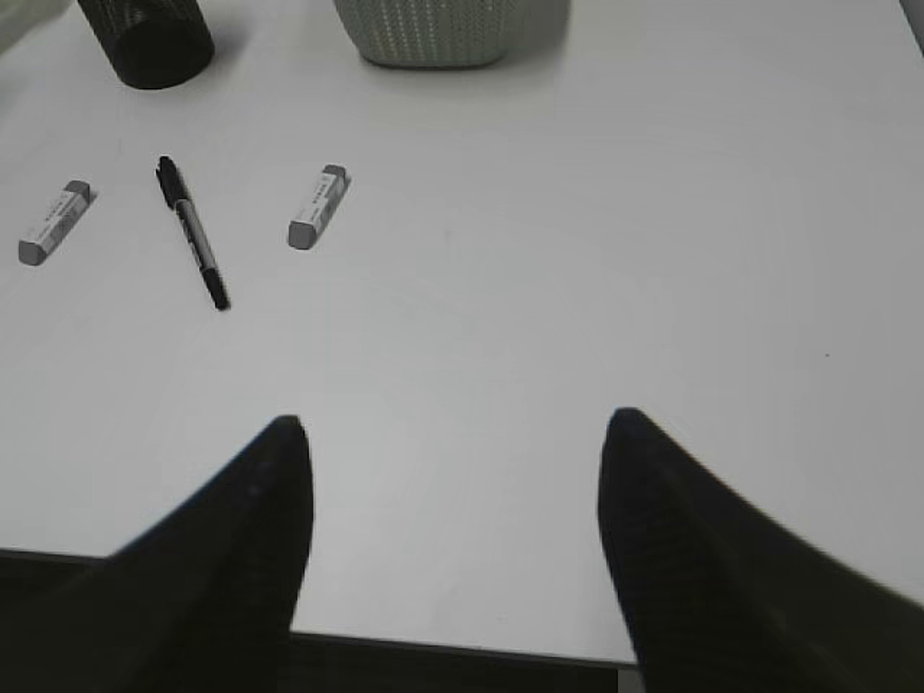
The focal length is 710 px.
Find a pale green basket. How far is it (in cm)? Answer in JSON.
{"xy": [396, 32], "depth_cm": 49.6}
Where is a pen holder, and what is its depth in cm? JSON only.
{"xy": [155, 42], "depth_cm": 51.5}
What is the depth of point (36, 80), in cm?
55.0
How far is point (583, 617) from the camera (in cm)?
30.7
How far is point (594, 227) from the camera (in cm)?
43.1
